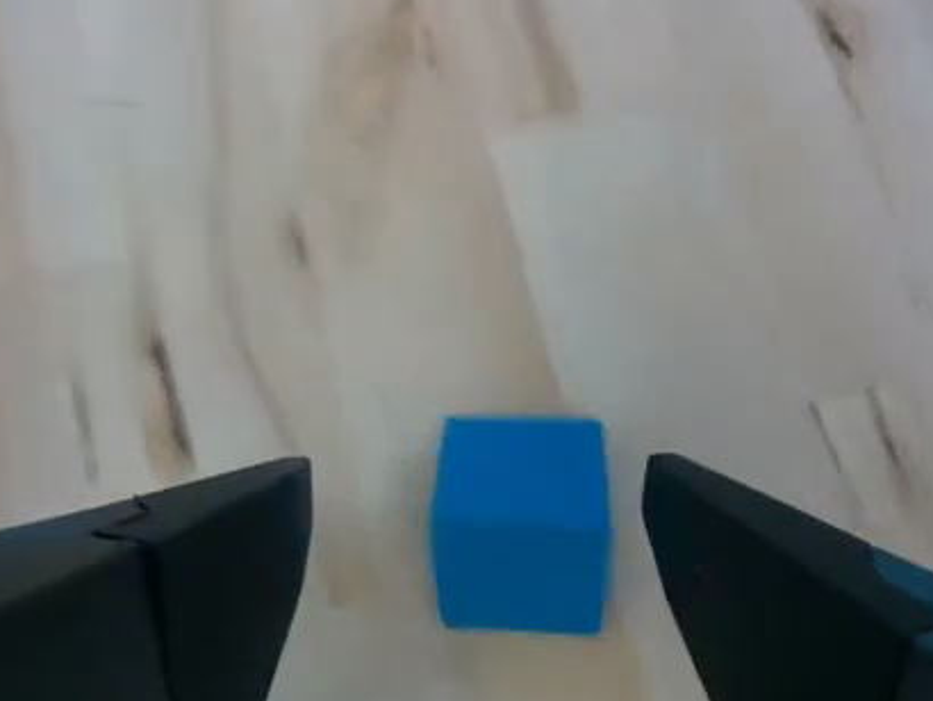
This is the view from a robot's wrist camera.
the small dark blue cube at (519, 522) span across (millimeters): 29
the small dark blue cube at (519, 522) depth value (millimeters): 121
